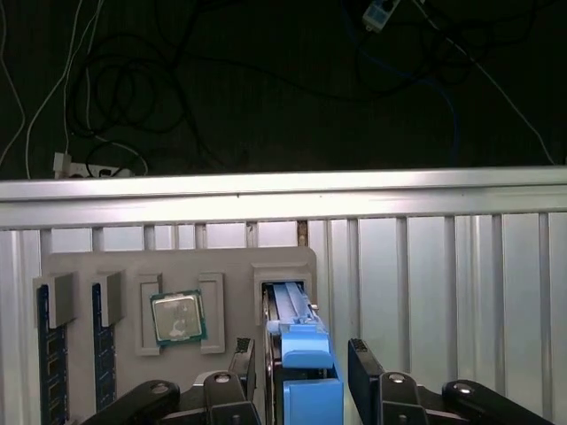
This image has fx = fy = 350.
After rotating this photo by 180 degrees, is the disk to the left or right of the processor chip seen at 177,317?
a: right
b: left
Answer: b: left
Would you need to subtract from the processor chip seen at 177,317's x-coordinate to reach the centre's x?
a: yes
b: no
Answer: b: no
